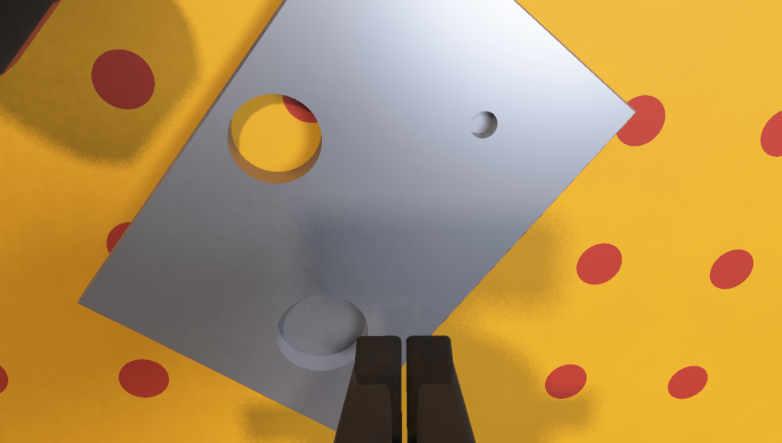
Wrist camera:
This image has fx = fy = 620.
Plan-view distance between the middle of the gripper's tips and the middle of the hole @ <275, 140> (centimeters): 3.6
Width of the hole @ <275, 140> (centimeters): 2.3
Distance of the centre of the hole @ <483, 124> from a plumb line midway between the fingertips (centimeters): 3.9
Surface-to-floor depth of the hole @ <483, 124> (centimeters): 0.4
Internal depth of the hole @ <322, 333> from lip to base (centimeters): 0.7
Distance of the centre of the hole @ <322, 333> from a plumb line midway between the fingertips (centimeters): 3.6
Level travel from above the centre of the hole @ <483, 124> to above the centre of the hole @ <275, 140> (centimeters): 5.3
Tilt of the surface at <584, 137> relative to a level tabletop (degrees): 0
